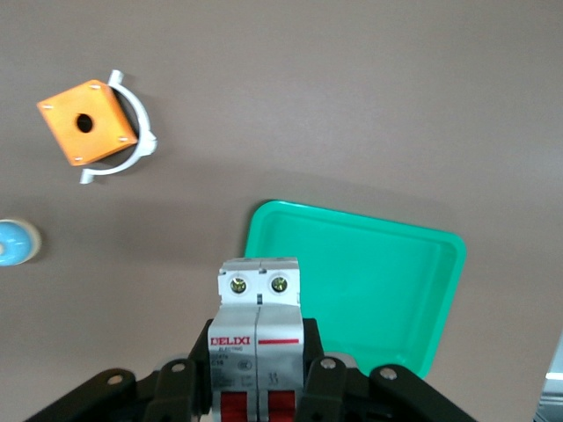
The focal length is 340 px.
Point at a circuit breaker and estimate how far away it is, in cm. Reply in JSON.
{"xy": [260, 335], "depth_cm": 12.8}
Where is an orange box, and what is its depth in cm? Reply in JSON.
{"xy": [86, 121], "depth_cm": 39.3}
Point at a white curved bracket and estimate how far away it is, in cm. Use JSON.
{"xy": [142, 150], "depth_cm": 44.6}
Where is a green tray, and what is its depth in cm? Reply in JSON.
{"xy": [369, 282], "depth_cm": 54.1}
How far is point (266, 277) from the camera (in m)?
0.148
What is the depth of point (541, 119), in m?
0.518
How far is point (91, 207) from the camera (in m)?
0.470
